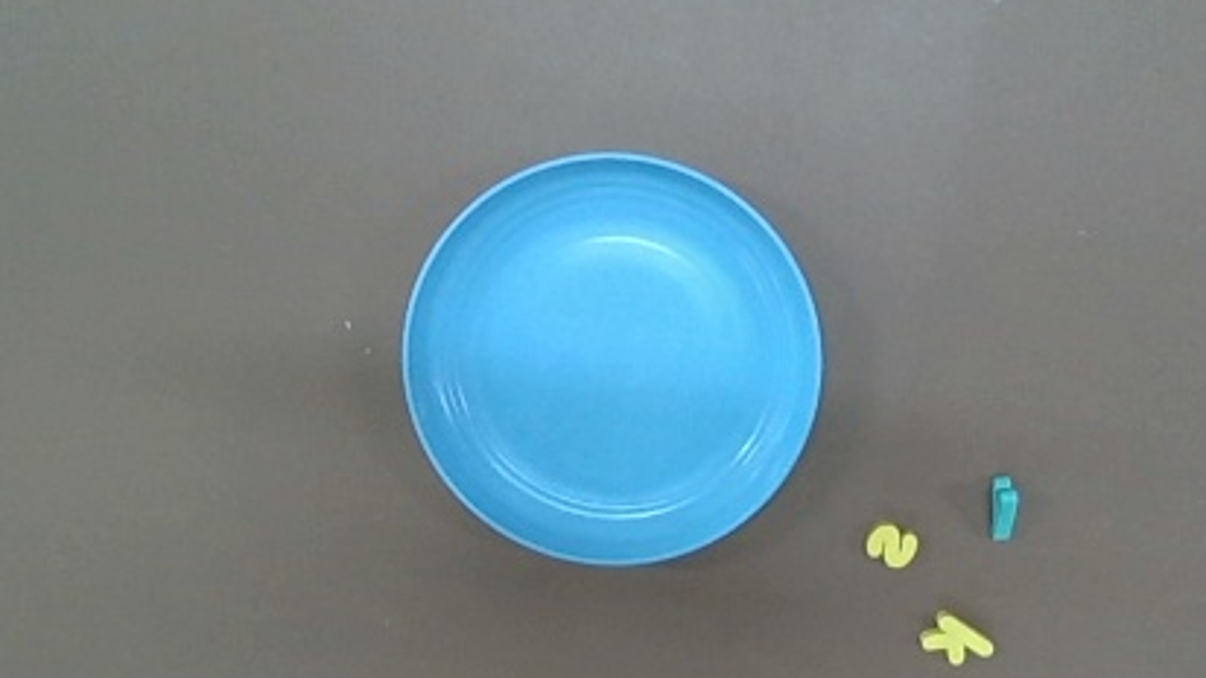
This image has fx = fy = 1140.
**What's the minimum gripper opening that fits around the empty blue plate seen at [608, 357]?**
About 199 mm, judging by the image.

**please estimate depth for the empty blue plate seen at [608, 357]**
Around 556 mm.

